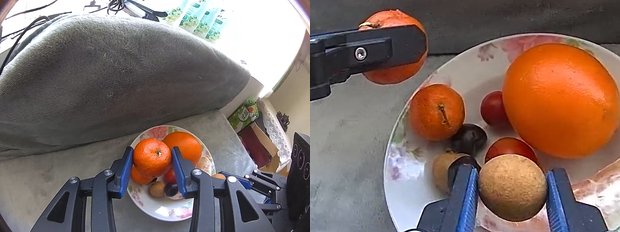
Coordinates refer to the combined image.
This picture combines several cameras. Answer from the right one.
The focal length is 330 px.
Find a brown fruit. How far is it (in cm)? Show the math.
Pixel: (513, 187)
Opposite edges: (512, 154), (512, 222)
Size in the image = 222 - 154 = 68 px
Actual size: about 2.5 cm
Depth = focal length * actual size / size in the image = 330 * 2.5 / 68 = 12.1 cm
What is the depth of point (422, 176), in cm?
21.1
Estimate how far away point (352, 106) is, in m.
0.289
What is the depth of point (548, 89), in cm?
17.7
